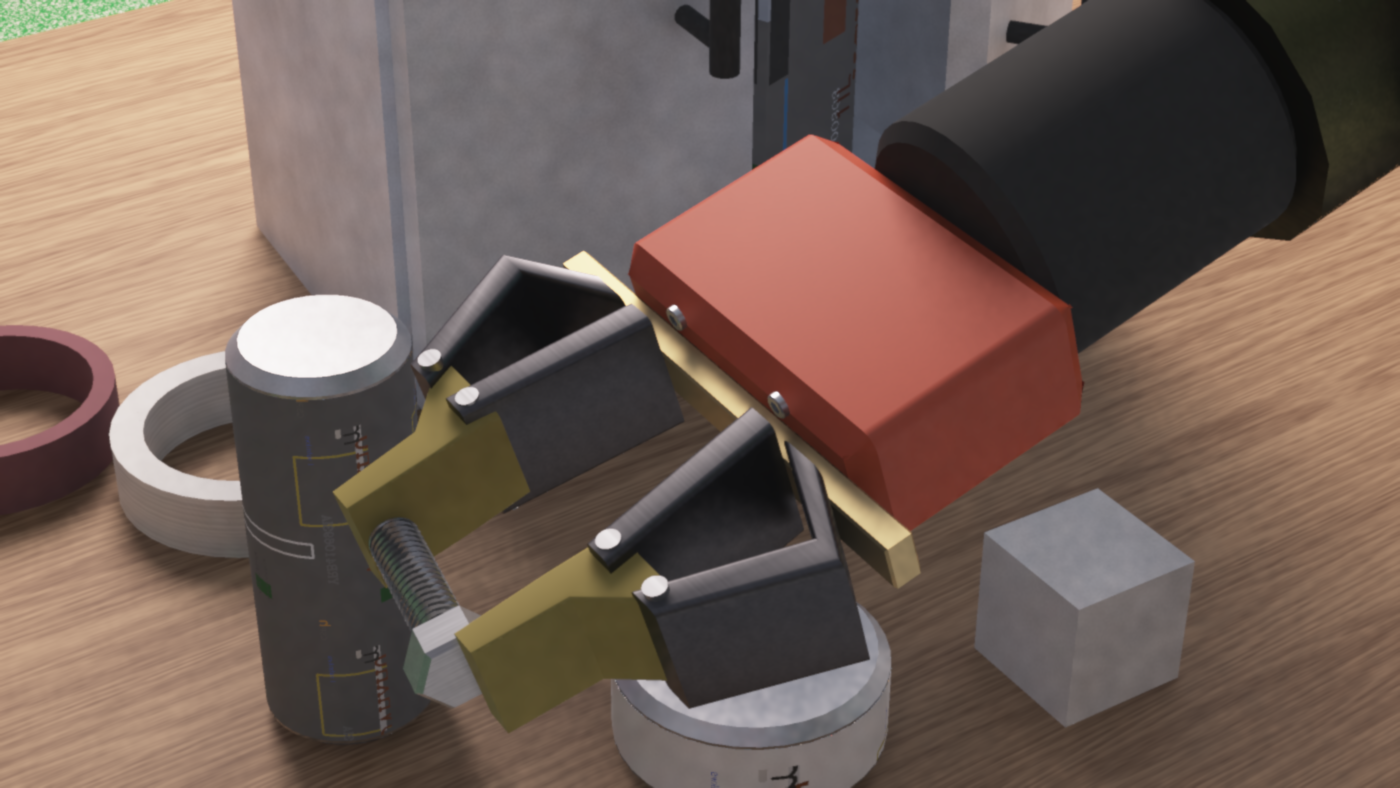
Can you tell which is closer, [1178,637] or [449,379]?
[449,379]

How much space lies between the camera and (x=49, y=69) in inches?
44.65

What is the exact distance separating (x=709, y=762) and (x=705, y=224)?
0.26 metres

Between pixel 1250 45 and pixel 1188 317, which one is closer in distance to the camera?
pixel 1250 45

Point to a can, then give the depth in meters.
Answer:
(305, 557), 0.681 meters

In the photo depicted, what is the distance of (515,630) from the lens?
0.40 metres

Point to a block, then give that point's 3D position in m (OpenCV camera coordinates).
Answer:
[1082,605], at (0.115, 0.064, 0.709)

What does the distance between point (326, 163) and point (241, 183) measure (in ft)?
0.52

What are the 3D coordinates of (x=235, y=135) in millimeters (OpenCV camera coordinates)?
(-212, -118, 1075)

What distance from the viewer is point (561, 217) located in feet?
2.80

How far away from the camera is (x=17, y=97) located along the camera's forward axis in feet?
3.63

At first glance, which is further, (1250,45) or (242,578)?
(242,578)

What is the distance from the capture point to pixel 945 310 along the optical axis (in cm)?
42.6

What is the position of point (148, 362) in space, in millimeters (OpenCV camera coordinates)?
(-214, -12, 910)

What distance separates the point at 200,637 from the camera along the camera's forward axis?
768mm

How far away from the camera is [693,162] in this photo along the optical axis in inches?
34.29

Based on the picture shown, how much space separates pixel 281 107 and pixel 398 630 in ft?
0.97

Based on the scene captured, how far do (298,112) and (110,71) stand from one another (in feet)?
0.87

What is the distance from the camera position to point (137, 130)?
1.08m
